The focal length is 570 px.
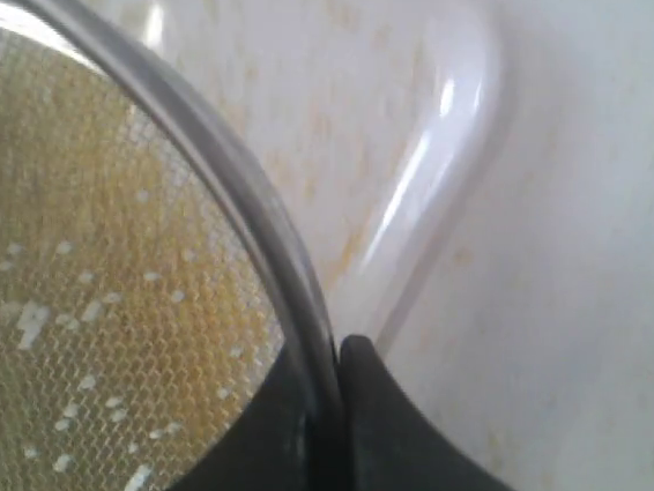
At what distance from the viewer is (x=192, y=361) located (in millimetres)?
137

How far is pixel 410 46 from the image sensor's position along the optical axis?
0.536 ft

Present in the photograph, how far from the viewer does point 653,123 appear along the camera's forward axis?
163 millimetres

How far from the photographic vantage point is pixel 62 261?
13.9 centimetres

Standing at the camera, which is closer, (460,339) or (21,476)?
(21,476)

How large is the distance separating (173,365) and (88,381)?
2.1cm

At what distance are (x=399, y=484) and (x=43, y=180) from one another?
4.48 inches

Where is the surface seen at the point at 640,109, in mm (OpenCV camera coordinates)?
(89, -39, 163)

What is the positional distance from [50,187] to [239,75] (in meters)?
0.063

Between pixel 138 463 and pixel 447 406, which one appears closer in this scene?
pixel 138 463

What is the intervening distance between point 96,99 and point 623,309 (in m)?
0.159

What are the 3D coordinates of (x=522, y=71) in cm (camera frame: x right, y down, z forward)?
(5.6, -5.0, 16.4)

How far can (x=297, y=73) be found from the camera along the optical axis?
168 mm

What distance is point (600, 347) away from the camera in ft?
0.581

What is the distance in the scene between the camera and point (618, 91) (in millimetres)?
163

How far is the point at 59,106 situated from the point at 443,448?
0.117 meters

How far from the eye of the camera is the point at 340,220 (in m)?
0.175

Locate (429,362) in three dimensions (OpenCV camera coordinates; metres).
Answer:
(0.032, 0.037, 0.183)

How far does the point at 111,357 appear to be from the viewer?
0.454 feet

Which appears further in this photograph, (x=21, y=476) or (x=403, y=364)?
(x=403, y=364)

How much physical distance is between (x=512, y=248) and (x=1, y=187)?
141 millimetres
